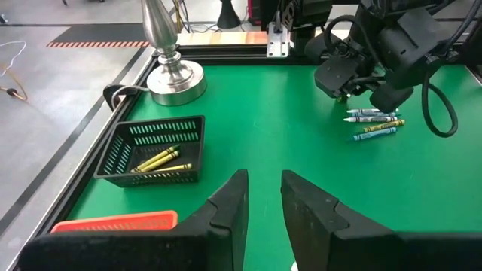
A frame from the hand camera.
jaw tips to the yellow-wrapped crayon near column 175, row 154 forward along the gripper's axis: 0.284 metres
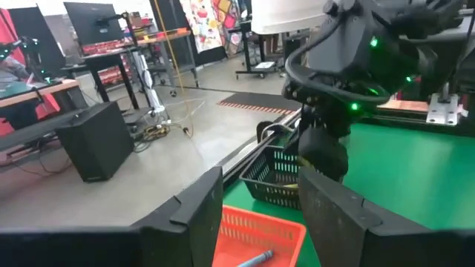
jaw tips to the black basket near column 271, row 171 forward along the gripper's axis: 0.328 metres
